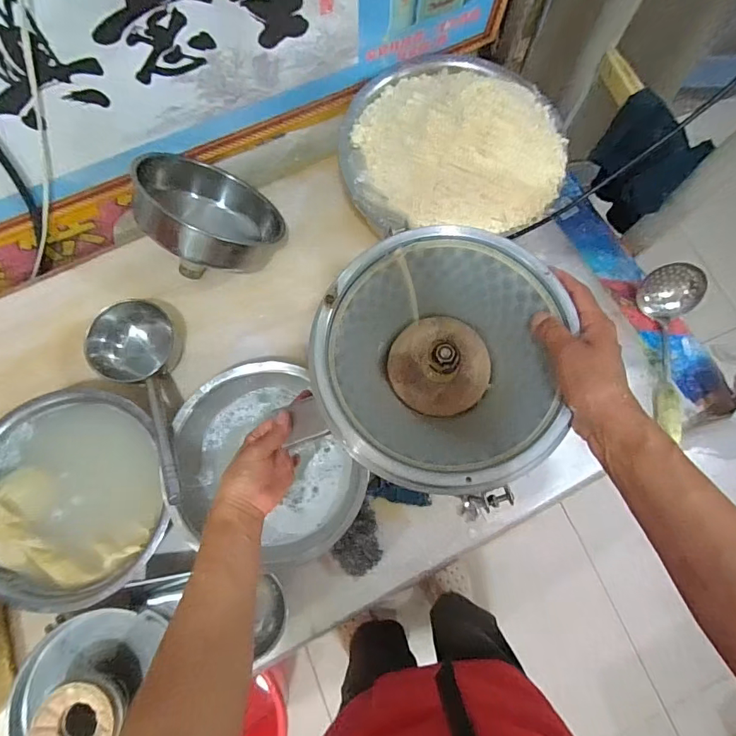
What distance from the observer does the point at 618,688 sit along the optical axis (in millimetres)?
1170

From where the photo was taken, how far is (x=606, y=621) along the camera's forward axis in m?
1.206

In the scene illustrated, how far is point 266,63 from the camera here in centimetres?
74.0

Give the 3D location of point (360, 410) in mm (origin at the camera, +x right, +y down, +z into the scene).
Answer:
(-7, 39, 404)

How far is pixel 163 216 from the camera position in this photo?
725 millimetres

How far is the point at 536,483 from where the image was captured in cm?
77.5

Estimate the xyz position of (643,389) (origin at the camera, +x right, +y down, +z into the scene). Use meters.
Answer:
(0.513, 0.039, 0.830)

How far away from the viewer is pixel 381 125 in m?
0.802

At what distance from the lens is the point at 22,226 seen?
2.687 ft

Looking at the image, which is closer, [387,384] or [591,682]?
[387,384]

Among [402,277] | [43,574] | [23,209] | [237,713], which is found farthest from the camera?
[23,209]

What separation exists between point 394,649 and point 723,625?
887 millimetres

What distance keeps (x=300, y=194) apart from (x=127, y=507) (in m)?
0.675

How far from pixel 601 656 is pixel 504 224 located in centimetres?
116.6

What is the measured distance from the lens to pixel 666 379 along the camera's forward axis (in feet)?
2.674

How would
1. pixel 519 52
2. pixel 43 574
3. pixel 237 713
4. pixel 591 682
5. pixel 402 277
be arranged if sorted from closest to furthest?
pixel 237 713, pixel 402 277, pixel 43 574, pixel 519 52, pixel 591 682

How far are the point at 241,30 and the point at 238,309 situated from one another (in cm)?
44.5

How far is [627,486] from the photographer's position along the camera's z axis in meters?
0.323

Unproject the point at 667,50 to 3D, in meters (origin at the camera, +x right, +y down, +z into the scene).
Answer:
(0.751, -0.797, 1.118)

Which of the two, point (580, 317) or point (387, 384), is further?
point (387, 384)

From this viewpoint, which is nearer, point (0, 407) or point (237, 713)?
point (237, 713)

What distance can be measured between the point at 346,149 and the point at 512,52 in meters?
0.443

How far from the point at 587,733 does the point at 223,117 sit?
1.671m
